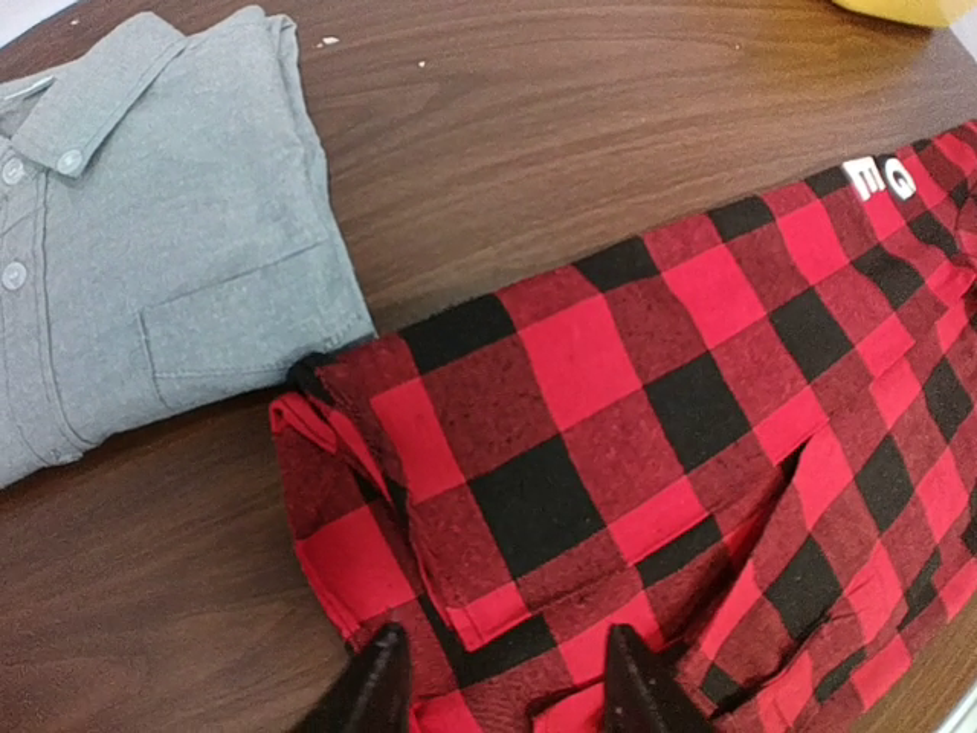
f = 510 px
If the gripper pulled the flannel at (x=696, y=435) sideways toward itself, which way would the flannel at (x=696, y=435) slide, left or right, from the camera's view?

Left.

Which way should a virtual pan shift the view, left or right, so that the flannel at (x=696, y=435) drifts toward the centre?

Right.

